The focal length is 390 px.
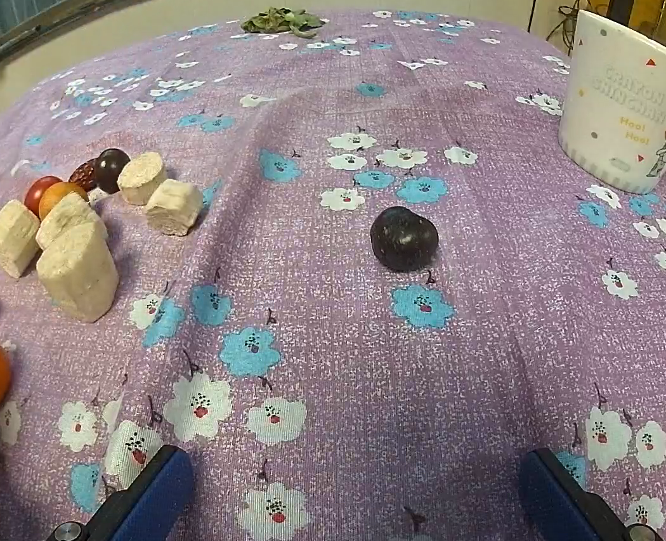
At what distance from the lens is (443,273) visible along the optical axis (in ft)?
0.50

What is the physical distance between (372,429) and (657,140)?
0.749 ft

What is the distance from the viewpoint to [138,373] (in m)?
0.11

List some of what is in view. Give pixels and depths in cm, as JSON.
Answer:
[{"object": "white cartoon mug", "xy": [630, 111], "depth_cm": 16.2}, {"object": "lone dark plum", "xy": [404, 238], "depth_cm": 14.2}]

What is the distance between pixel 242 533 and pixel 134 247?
0.444 feet

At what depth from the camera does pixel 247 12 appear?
101.2 centimetres

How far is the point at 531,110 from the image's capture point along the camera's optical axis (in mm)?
265

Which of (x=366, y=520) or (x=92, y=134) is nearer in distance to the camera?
(x=366, y=520)

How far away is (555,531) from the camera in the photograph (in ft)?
0.22

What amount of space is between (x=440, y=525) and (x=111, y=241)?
0.19m

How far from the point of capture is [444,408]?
0.369 feet

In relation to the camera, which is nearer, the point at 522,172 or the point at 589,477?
the point at 589,477

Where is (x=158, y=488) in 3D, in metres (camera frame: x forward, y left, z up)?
(0.078, 0.044, -0.051)

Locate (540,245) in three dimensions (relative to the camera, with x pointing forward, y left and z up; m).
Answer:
(0.161, -0.094, 0.014)

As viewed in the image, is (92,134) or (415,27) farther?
(415,27)

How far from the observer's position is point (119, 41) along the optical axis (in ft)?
3.28

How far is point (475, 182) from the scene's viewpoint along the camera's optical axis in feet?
0.63

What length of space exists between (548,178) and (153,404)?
224 millimetres
